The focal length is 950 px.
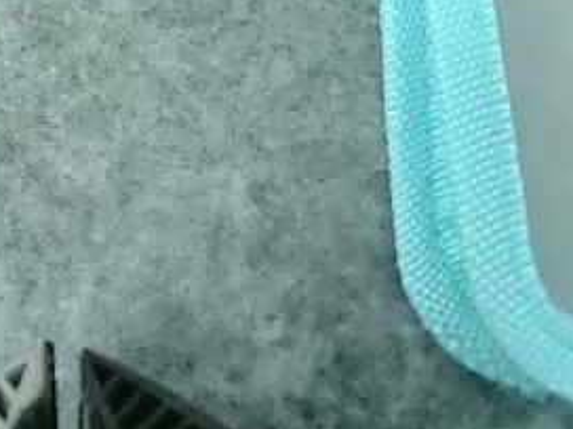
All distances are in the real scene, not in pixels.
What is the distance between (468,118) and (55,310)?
2.84 inches

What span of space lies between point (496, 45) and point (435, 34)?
1.0 cm

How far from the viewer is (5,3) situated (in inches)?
6.10

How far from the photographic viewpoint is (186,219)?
149mm

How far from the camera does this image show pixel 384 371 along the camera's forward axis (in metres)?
0.147

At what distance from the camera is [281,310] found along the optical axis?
14.7cm

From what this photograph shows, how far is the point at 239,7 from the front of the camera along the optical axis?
158mm

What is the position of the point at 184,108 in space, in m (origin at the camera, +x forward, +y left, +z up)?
(0.153, 0.017, 0.017)

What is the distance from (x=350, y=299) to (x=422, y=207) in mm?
19

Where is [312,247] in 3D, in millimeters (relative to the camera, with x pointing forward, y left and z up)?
(150, -4, -5)

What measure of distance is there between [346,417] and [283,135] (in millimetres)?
45

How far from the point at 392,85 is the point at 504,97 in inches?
0.69

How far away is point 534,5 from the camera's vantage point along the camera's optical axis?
163mm

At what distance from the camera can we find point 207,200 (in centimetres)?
15.0

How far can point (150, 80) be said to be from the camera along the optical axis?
0.154 m

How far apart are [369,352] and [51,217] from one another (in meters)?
0.054

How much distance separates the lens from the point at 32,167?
14.9cm

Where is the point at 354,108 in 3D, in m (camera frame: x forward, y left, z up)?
(0.156, -0.011, 0.017)
